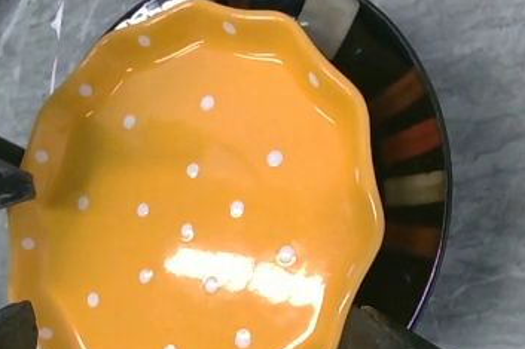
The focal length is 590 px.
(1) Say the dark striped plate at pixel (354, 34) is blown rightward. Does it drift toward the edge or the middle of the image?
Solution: the edge
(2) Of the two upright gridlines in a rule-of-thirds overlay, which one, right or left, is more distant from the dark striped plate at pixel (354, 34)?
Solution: left
